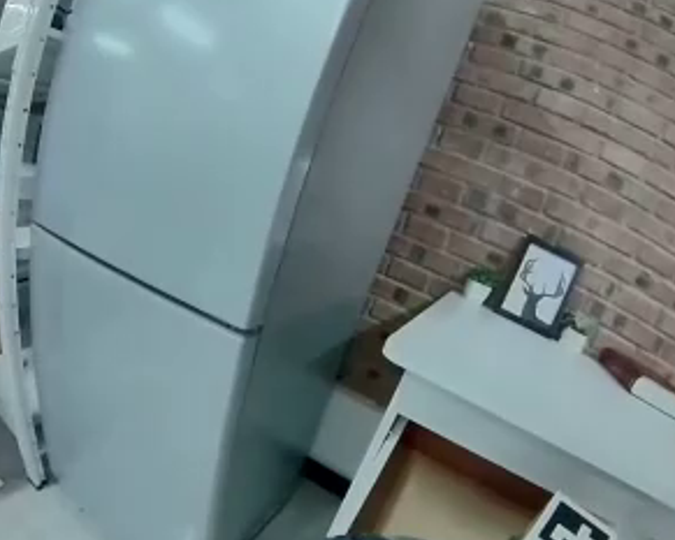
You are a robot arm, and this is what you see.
Point to a tall grey fridge. Answer: 242,177
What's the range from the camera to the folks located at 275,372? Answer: I don't see the folks anywhere in the frame.
Checking: how far is pixel 353,56 from pixel 175,263? Answer: About 30.3 cm apart.
